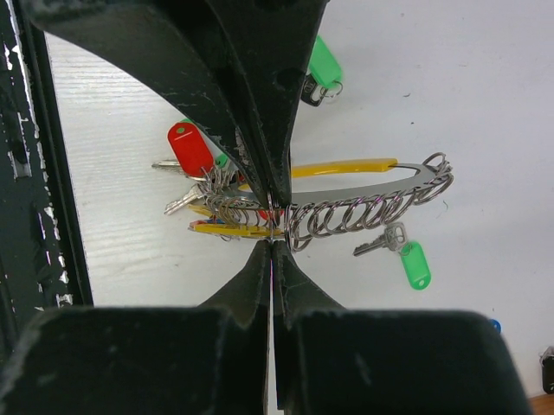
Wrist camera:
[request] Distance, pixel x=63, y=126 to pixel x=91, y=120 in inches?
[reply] 0.7in
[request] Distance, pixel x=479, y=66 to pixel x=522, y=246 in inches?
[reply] 7.1in
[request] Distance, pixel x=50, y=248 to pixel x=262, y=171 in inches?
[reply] 7.8in
